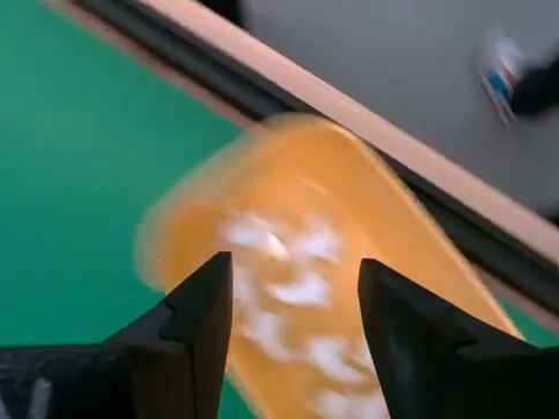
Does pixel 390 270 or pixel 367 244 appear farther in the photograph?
pixel 367 244

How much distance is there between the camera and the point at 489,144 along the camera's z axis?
841mm

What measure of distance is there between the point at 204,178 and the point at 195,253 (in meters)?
0.047

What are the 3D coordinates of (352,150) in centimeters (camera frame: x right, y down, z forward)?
(3.2, -2.6, 17.1)

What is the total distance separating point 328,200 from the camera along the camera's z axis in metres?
0.199

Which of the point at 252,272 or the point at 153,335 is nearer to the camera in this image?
the point at 153,335

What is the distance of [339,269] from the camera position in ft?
0.638

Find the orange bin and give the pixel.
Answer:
[388, 184]

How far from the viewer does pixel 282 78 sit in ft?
0.716

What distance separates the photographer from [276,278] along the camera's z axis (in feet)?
0.631

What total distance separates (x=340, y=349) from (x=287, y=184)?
0.088 m

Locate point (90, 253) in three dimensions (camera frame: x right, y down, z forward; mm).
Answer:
(-107, 25, 208)

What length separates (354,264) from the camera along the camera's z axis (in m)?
0.195

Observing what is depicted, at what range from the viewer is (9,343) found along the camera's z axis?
0.198 meters

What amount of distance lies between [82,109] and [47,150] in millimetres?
32

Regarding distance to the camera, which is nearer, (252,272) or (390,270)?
(390,270)

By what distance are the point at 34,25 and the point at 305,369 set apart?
0.260m

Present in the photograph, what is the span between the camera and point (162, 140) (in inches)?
8.69
